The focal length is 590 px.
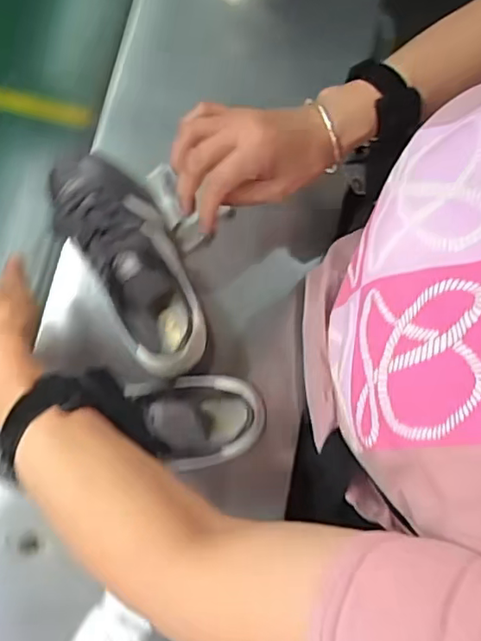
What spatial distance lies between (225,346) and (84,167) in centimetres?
22.5

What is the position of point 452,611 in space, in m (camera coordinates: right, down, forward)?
(0.073, 0.100, 0.207)

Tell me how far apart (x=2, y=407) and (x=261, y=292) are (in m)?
0.30

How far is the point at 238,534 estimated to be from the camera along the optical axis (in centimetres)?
30.3

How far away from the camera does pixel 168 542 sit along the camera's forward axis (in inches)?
11.76

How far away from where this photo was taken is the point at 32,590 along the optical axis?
21.05 inches

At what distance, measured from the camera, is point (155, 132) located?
68.7 cm

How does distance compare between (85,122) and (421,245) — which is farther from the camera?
(85,122)

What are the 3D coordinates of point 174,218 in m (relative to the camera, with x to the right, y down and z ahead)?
(-0.067, -0.102, 0.583)

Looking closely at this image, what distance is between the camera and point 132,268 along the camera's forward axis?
0.49 m

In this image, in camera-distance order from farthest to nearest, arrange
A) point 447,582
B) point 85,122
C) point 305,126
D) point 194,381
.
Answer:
point 85,122, point 194,381, point 305,126, point 447,582

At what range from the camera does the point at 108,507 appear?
0.31 metres

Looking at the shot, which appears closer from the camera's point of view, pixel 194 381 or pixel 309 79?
pixel 194 381

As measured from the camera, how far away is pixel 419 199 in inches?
13.23

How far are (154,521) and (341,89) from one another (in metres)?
0.35

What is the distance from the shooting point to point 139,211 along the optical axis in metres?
0.55

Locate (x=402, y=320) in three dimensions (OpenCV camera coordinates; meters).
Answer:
(0.088, -0.001, 0.319)

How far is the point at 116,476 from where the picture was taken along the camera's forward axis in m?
0.33

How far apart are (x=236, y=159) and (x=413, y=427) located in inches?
9.33

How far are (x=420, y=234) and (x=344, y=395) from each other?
0.10m

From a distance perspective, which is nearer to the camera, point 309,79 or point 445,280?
point 445,280

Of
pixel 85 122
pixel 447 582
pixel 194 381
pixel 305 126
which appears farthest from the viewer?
pixel 85 122

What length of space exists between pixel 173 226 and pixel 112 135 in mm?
174
